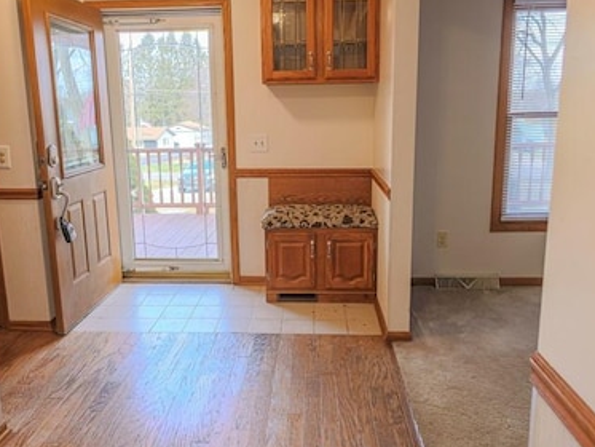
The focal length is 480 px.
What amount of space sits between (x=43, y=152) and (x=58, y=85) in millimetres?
447

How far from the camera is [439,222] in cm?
348

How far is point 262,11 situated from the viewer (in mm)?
3005

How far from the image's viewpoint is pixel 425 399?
223cm

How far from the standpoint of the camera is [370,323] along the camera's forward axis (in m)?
3.02

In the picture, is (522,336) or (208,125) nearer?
(522,336)

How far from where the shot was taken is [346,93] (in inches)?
131

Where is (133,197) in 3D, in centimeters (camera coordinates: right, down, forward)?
(-130, -21, 374)

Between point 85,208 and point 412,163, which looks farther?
point 85,208

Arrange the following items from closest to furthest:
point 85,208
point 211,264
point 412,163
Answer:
point 412,163
point 85,208
point 211,264

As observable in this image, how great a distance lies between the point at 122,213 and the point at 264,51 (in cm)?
168

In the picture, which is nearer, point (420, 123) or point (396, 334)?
point (396, 334)

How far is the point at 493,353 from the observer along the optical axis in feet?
8.67

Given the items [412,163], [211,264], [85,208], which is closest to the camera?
[412,163]

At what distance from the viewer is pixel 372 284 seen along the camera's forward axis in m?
3.26

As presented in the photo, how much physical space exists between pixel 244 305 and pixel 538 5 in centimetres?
281

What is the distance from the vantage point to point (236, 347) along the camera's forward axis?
107 inches

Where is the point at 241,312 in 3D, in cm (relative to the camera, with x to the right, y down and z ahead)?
(-37, 58, 318)

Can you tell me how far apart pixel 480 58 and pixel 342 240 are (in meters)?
1.55

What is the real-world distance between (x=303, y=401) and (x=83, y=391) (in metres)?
1.05

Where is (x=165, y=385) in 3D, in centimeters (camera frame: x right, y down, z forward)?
(-64, 78, 235)

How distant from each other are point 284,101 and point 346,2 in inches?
30.4

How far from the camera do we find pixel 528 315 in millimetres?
3106
